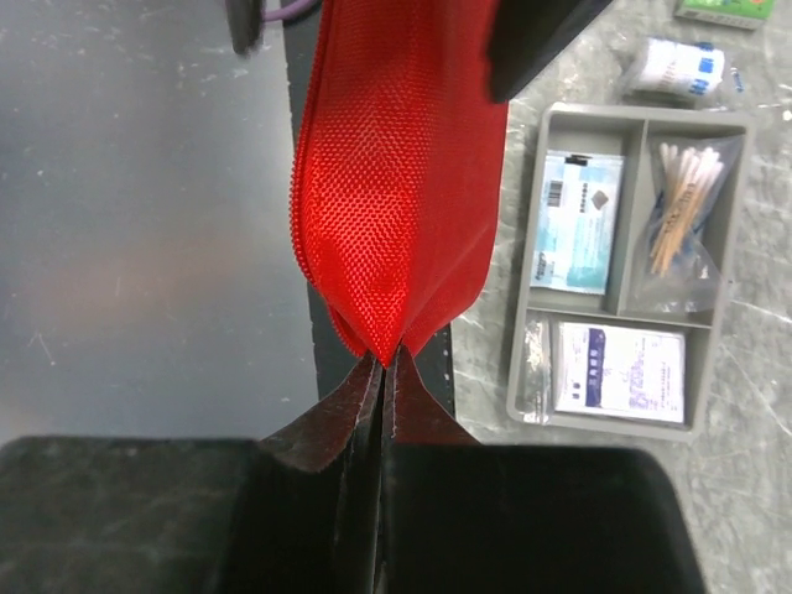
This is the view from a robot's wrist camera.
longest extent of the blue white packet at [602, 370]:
0.095m.
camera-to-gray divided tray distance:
0.358m.
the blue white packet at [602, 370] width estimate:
0.065m.
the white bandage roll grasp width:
0.032m.
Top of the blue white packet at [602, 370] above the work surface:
0.043m.
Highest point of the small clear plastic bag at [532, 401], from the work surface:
0.037m.
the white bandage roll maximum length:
0.057m.
